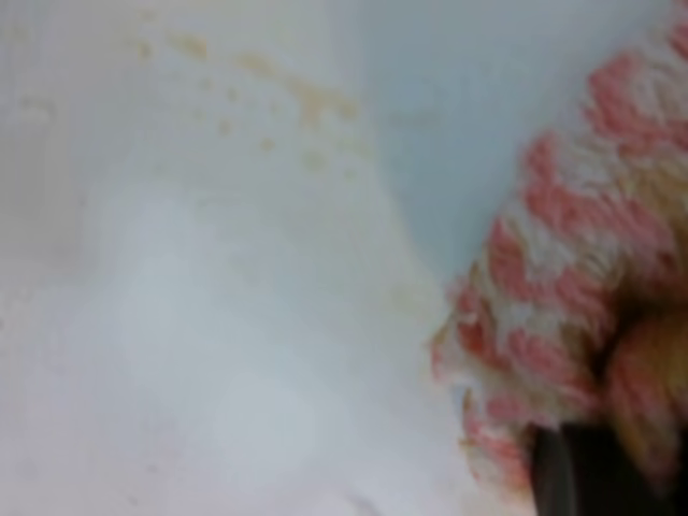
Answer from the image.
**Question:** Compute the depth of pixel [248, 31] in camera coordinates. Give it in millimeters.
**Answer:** Approximately 130 millimeters.

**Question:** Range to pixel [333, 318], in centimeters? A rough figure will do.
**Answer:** Its depth is about 14 centimeters.

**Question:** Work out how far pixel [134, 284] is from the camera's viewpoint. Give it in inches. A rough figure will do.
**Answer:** The depth is 6 inches.

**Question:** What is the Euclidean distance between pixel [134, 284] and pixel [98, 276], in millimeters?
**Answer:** 11 millimeters

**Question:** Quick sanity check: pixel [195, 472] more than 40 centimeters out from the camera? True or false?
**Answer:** false

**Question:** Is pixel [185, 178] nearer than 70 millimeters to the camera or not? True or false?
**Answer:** false

